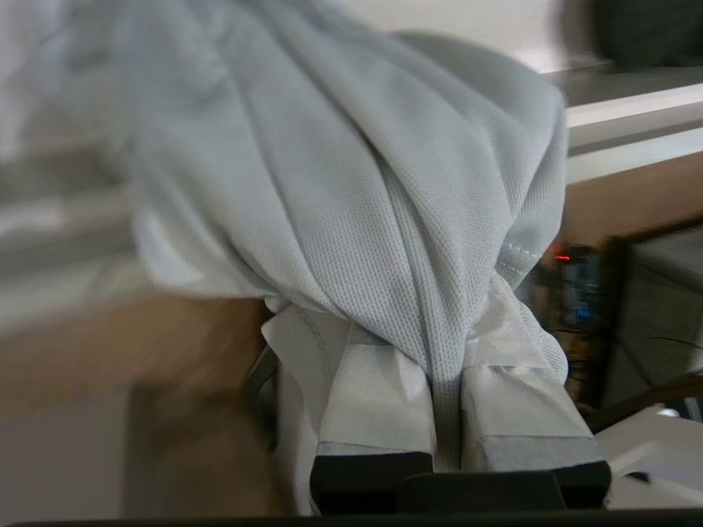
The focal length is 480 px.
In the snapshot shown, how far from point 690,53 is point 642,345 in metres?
0.913

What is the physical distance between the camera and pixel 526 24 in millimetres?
474

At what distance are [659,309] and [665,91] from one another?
899mm

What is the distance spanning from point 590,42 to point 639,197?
87.6 cm

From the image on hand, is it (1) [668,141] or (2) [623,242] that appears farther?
(2) [623,242]

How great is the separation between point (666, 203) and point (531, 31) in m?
1.019

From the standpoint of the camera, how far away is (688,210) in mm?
1271

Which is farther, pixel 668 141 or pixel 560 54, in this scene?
pixel 560 54

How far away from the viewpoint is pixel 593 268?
1178mm

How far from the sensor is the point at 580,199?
1.136m

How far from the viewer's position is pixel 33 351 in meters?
0.829

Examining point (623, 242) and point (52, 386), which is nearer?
point (52, 386)

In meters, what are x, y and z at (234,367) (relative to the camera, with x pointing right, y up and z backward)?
(-0.230, -0.207, -0.958)

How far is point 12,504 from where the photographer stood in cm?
68.9

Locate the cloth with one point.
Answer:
(350, 184)

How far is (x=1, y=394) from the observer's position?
83.8cm

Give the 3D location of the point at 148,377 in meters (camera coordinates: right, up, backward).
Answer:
(-0.379, -0.213, -0.911)

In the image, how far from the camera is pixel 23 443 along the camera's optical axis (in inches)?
31.01
